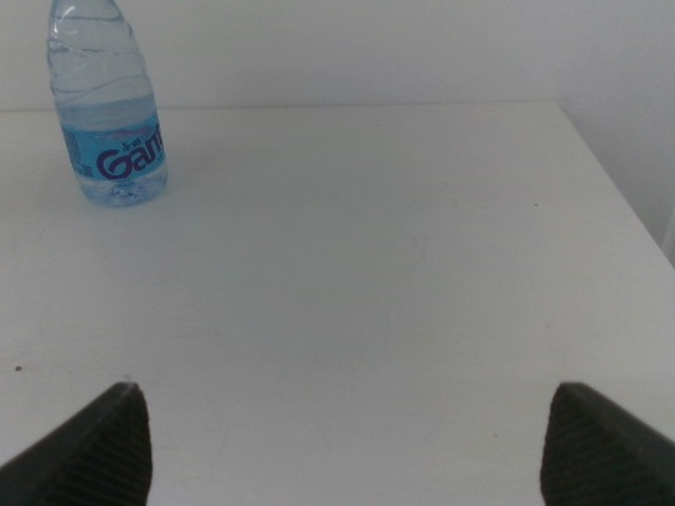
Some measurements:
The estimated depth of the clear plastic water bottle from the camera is 42.8 cm.
